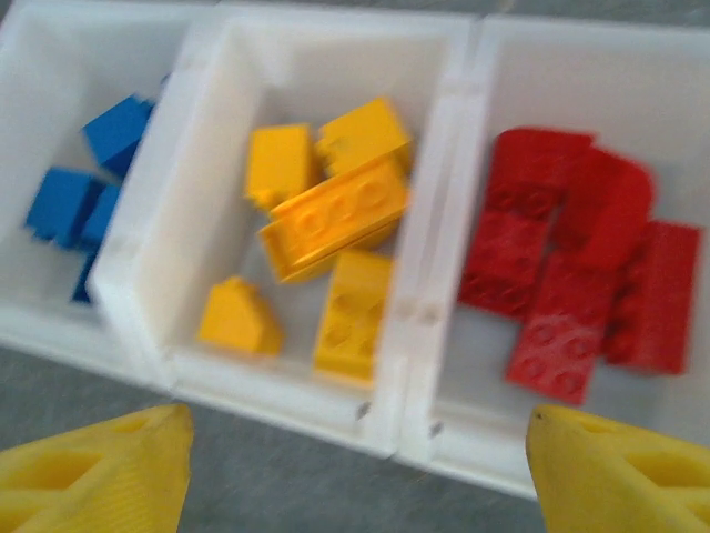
> Placing cropped thumbnails of the red lego at [649, 328] and the studs-up brick at [506, 250] side by side in their original left-to-right order, which would be at the right end, the studs-up brick at [506, 250] or the red lego at [649, 328]?
The red lego
> Does the studs-up brick at [506, 250] come after or before the image centre in a left-to-right scan?
After
> If someone blew on the red lego at [649, 328] from the side facing the middle of the photo, which way would it drift in the image, left or right?
Right
